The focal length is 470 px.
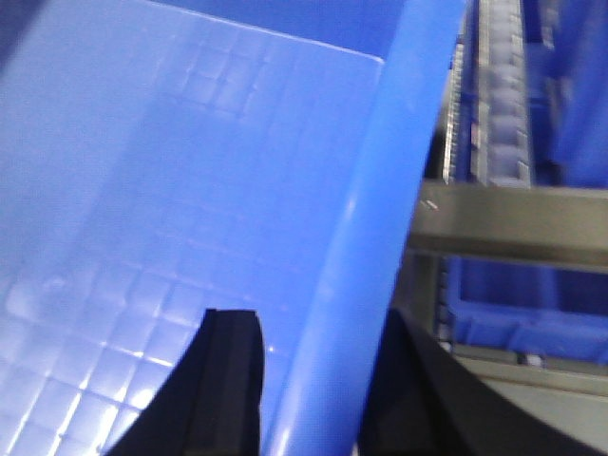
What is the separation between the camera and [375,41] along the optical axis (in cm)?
32.4

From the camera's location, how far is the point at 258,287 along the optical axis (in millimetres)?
252

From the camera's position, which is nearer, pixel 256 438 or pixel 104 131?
pixel 256 438

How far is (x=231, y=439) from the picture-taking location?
6.9 cm

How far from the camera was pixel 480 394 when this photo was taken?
0.245ft

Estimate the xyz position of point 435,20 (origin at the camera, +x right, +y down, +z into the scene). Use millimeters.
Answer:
(51, -73, 180)

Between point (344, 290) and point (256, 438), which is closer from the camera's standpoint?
point (256, 438)

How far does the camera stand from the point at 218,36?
12.69 inches

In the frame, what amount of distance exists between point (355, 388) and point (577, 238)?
0.295 m

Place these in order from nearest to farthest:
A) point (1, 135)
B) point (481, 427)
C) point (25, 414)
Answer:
point (481, 427), point (25, 414), point (1, 135)

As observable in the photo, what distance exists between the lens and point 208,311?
0.355 feet

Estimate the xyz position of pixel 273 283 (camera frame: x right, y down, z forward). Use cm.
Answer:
(-1.7, 4.1, 26.2)

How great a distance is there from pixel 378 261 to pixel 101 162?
0.229 m

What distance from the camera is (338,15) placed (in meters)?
0.317

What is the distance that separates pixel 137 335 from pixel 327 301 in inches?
6.66

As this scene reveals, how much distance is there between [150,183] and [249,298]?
0.301 ft

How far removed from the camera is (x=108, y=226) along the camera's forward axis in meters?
0.268

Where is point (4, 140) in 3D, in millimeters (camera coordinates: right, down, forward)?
(-180, -43, 285)

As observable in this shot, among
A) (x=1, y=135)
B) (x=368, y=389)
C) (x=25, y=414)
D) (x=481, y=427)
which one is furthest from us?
(x=1, y=135)

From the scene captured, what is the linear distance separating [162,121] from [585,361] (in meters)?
0.795

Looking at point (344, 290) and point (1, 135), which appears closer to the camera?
point (344, 290)

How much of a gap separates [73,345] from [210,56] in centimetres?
19.4

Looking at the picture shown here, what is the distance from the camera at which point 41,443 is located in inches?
9.06
